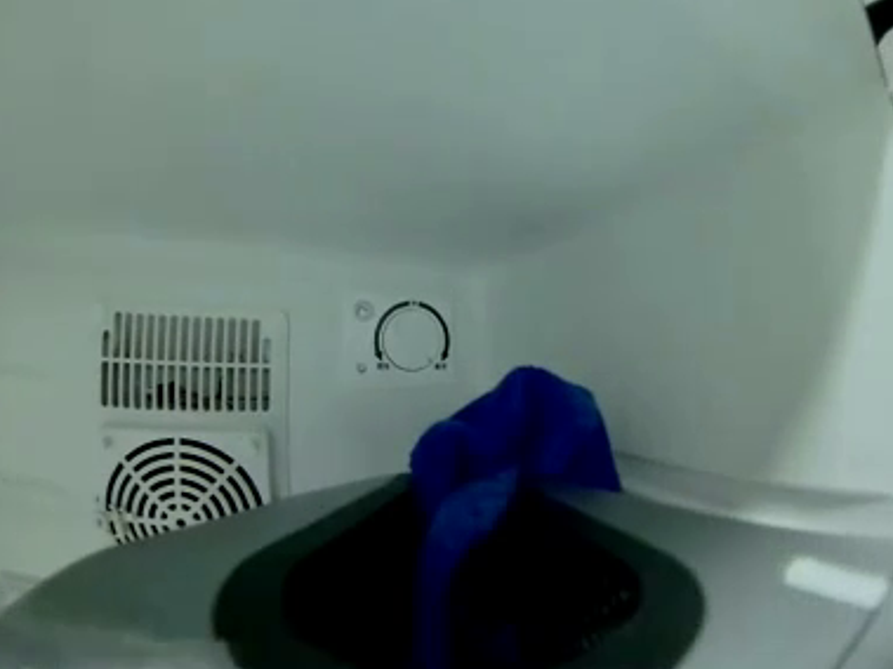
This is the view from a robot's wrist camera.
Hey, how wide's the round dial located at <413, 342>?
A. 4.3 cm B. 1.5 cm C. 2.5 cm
A.
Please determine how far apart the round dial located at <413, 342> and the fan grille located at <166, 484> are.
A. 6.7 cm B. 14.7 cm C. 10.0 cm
B.
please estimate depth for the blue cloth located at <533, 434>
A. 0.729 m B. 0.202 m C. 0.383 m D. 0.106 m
D.
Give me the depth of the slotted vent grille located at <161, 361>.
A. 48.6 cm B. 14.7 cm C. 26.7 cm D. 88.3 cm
B.
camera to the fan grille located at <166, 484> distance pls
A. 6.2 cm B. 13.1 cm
B.
